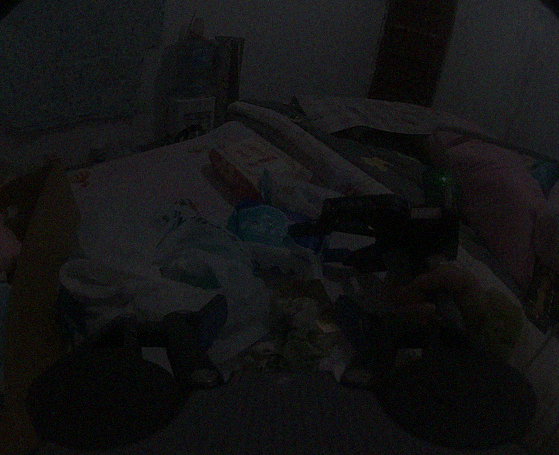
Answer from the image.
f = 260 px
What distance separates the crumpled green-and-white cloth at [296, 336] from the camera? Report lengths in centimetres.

It's 21.2 cm away.

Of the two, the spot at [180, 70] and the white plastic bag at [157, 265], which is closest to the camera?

I'd say the white plastic bag at [157, 265].

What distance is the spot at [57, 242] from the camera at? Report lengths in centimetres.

Around 22.6 cm.

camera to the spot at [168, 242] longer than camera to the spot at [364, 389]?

yes

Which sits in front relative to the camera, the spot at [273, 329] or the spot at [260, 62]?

The spot at [273, 329] is in front.

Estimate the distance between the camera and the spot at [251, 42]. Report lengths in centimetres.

Depth: 154.4 cm.

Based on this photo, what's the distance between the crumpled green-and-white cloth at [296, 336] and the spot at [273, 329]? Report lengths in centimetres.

Estimated: 3.2 cm.

